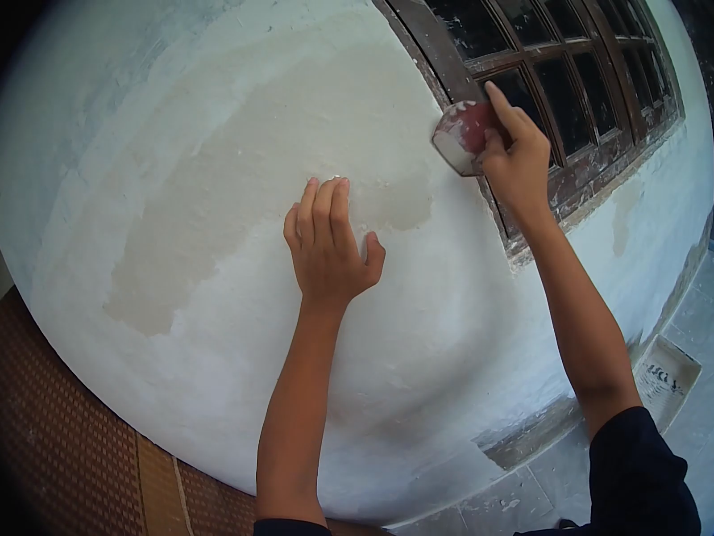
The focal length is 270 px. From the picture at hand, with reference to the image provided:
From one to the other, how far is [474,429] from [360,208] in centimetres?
64.8

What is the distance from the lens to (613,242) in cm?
41.2

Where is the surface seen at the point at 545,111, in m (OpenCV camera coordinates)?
(0.309, -0.270, 0.324)

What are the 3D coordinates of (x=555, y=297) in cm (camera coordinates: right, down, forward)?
(21.0, 3.0, 23.5)

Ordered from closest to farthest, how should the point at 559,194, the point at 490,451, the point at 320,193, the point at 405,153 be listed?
the point at 320,193 → the point at 405,153 → the point at 559,194 → the point at 490,451

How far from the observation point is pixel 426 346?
422 mm

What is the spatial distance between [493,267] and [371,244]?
0.661 feet

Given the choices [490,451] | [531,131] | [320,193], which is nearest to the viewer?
[531,131]

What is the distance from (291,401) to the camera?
10.16 inches

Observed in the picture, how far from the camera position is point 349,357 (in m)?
0.41

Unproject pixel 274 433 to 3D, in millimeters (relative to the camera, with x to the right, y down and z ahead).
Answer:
(-91, 172, 243)

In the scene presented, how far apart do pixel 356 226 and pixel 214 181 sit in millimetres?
183

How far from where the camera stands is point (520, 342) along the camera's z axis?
1.529 feet

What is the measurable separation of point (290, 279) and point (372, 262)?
112 mm

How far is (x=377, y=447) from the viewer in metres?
0.54

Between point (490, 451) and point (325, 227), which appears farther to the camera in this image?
point (490, 451)

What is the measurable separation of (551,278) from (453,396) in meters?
0.37

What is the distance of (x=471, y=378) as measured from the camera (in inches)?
18.93

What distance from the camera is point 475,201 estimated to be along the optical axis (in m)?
0.34

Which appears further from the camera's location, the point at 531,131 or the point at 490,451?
the point at 490,451

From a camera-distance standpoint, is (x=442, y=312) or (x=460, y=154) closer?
(x=460, y=154)

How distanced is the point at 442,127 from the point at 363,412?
0.49m

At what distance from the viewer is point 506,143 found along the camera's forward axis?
0.769 feet
